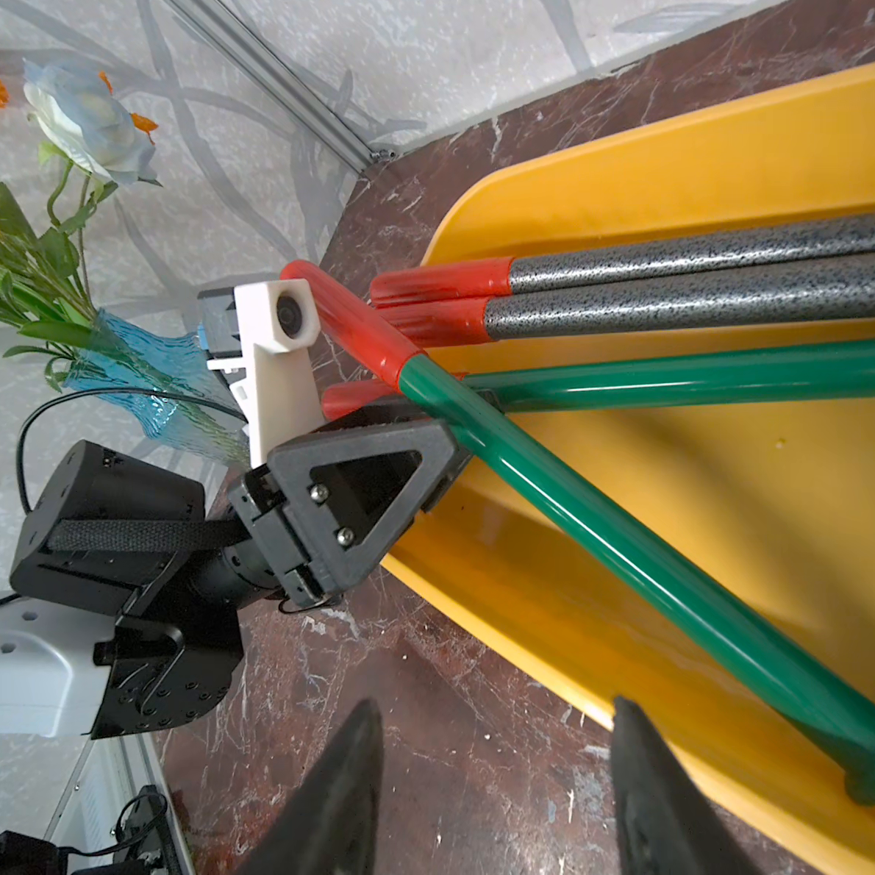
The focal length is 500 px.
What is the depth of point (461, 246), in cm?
36.5
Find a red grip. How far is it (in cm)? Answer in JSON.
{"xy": [461, 279], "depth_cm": 29.8}
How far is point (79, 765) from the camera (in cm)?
62.6
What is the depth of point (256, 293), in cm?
22.8
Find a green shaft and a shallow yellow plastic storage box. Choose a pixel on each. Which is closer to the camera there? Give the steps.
Green shaft: pixel (848, 726), depth ~ 15.1 cm
Shallow yellow plastic storage box: pixel (795, 496), depth ~ 21.9 cm
Compare the depths: 15.1 < 21.9
Closer: green shaft
